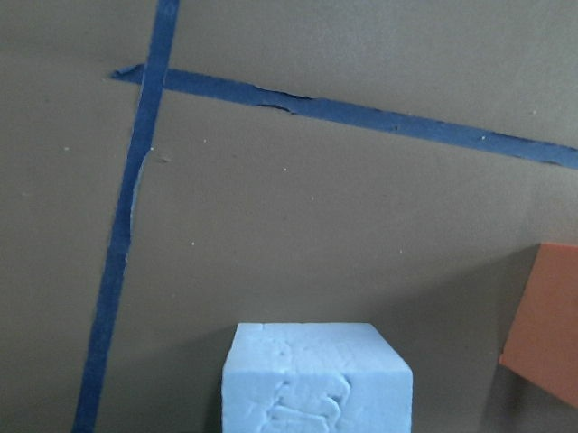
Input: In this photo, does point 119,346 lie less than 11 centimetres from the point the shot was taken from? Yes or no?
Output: No.
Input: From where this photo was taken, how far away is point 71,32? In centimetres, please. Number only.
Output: 18
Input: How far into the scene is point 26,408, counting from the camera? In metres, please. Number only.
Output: 0.18
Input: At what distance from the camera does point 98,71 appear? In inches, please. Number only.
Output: 7
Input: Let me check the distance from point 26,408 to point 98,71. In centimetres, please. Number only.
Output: 15
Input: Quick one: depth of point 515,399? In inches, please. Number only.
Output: 8
